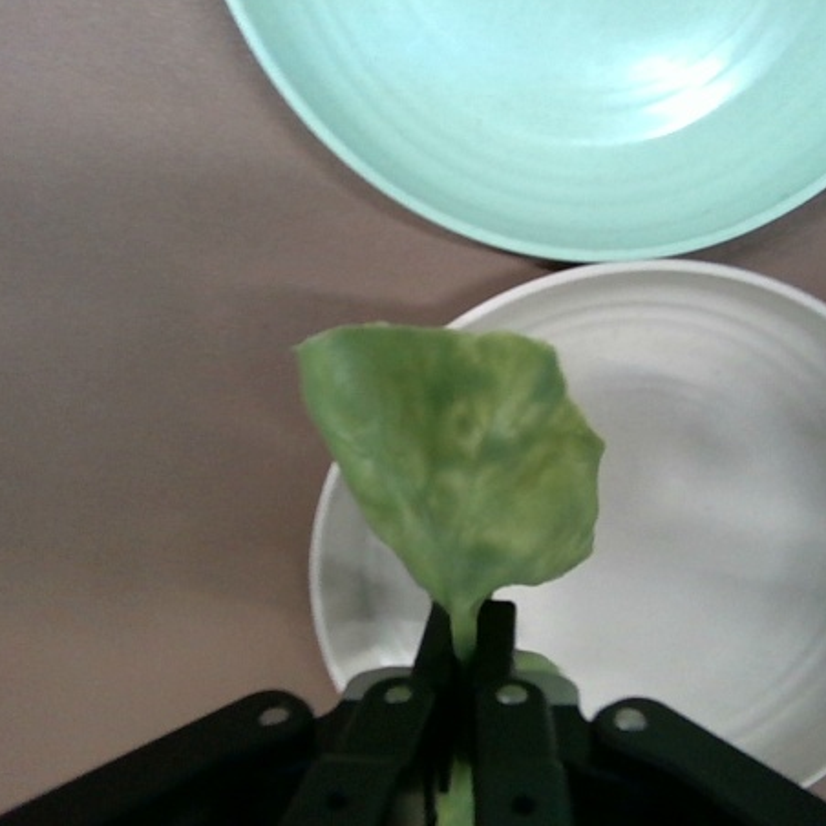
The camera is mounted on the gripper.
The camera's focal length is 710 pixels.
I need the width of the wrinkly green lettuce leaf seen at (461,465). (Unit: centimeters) Roughly 4.9 centimeters
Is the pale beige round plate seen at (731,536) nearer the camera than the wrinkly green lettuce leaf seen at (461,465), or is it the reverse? The wrinkly green lettuce leaf
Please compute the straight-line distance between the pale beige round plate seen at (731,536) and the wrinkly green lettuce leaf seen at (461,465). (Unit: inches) Roughly 5.0 inches
